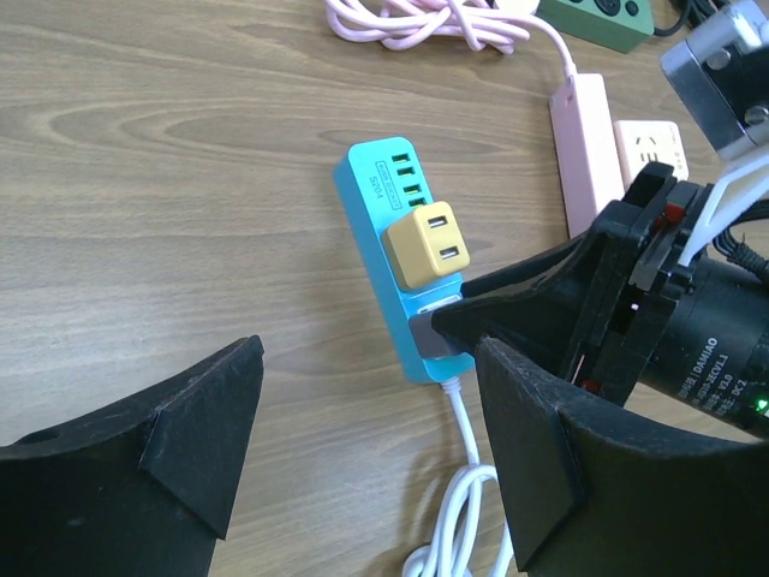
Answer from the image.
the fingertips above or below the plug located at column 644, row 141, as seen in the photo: below
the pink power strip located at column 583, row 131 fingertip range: 31 centimeters
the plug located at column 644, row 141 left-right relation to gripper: right
